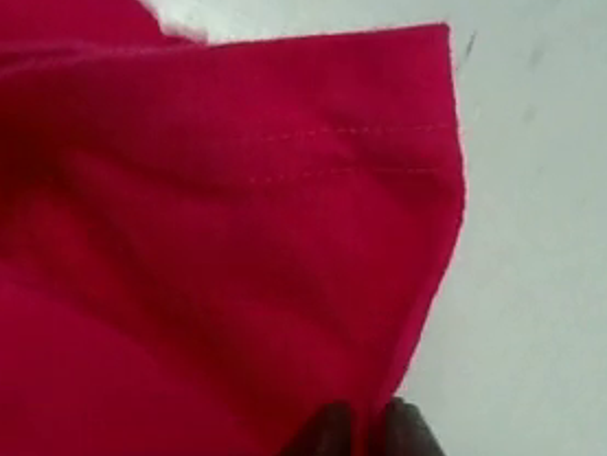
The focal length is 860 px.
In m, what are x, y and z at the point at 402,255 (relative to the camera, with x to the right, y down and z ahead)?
(0.021, 0.006, 0.178)

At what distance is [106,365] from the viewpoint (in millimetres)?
210

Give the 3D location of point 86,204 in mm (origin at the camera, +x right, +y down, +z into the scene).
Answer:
(-49, -5, 203)

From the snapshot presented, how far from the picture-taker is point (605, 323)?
0.905ft

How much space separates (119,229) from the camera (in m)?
0.200

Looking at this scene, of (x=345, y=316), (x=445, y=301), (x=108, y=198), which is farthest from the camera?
(x=445, y=301)

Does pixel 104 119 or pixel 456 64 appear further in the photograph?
pixel 456 64

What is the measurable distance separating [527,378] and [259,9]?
141 millimetres

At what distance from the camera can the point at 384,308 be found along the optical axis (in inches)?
6.93

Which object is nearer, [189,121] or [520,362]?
[189,121]

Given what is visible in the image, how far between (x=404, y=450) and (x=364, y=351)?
59 millimetres

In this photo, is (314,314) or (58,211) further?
(58,211)

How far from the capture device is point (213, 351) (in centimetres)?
19.6

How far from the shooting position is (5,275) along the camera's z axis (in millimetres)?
215

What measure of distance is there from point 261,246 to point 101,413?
62mm

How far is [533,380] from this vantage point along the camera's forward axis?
27.2 centimetres

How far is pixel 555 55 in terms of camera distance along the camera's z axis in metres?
0.276

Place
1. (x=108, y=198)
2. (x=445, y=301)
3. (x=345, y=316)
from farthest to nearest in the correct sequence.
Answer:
(x=445, y=301) → (x=108, y=198) → (x=345, y=316)

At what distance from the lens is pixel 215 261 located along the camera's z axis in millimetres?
188

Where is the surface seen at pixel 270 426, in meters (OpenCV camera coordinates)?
(-0.007, 0.044, 0.189)

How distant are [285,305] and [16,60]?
8.4 centimetres

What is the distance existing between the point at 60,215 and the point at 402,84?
87 millimetres
